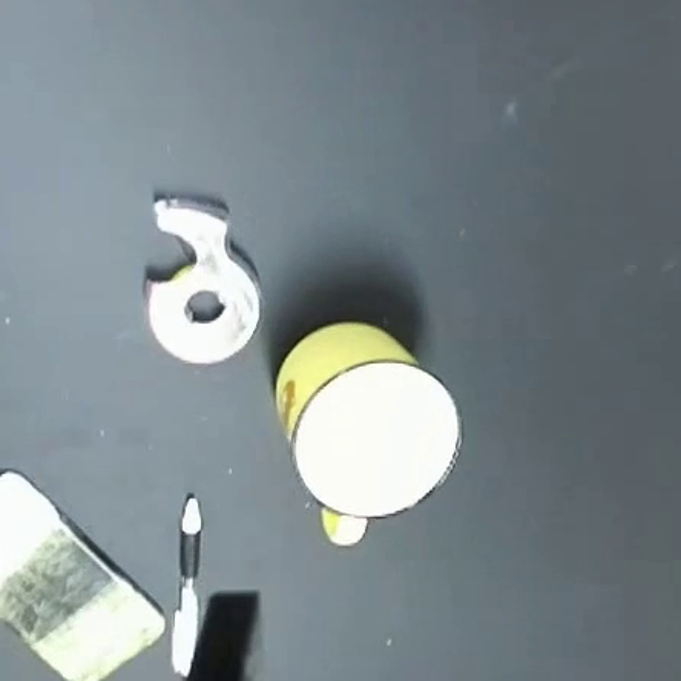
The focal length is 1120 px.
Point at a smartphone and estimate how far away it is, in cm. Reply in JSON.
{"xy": [46, 579], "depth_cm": 69.1}
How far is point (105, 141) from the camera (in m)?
0.592
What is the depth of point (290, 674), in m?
0.780
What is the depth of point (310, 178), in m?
0.627
